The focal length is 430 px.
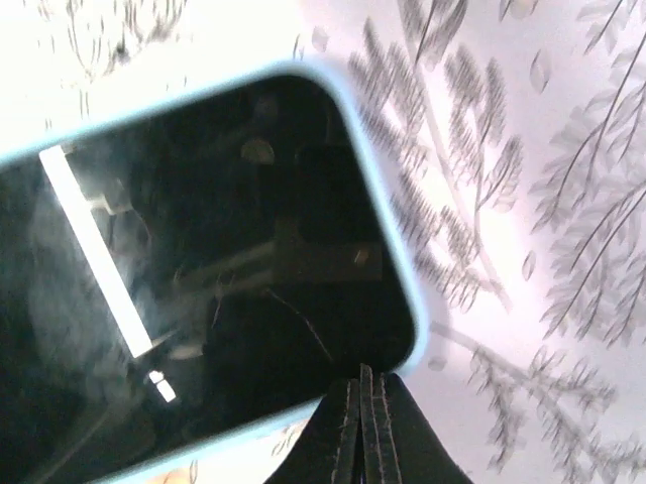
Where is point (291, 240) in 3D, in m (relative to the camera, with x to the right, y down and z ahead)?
(-0.007, 0.000, 0.098)

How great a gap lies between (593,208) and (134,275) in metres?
0.109

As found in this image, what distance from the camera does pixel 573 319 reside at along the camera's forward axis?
0.106 m

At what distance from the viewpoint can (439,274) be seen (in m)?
0.105

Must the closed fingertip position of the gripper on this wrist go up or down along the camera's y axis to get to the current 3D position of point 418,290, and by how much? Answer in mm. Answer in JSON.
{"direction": "up", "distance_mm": 23}

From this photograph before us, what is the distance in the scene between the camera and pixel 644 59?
9.8cm

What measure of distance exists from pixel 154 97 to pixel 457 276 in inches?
3.24

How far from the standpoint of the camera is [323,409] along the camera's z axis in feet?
0.244

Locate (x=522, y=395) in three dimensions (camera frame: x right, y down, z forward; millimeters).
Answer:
(53, 41, 109)

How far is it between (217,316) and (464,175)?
0.066m

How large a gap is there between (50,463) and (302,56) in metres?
0.107

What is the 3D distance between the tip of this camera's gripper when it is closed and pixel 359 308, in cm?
2.0

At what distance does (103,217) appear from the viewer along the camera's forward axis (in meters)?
0.094

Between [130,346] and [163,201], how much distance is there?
33 mm

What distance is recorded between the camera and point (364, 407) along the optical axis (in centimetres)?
8.0

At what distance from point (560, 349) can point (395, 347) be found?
45 mm

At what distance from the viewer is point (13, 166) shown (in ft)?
0.302

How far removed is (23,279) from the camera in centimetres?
9.5

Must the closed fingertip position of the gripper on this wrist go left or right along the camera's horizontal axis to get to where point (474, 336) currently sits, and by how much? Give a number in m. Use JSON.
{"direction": "right", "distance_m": 0.028}

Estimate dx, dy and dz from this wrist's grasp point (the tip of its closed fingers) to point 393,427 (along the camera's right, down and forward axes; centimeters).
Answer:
(0.1, -0.6, -2.7)

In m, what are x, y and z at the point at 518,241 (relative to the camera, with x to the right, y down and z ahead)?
(0.049, 0.000, 0.104)

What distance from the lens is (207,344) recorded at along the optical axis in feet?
0.326
